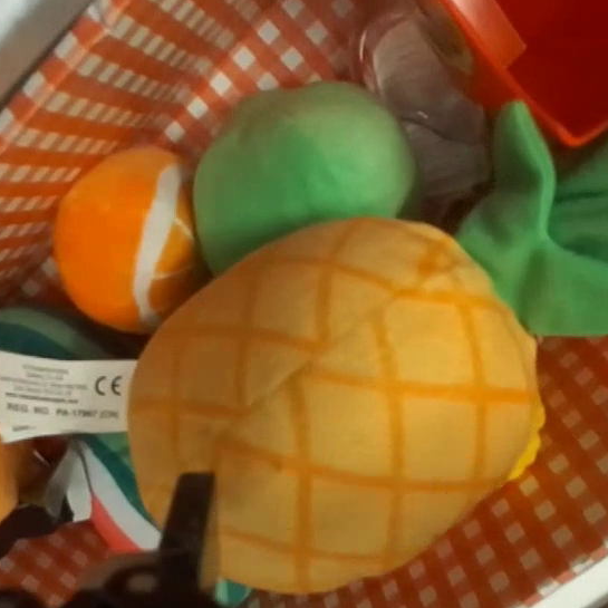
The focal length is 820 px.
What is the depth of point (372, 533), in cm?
17.3
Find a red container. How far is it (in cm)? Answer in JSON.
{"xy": [578, 54], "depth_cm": 19.9}
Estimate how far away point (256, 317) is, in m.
0.177
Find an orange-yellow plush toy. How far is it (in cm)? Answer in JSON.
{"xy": [127, 260], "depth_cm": 22.5}
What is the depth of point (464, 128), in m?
0.236
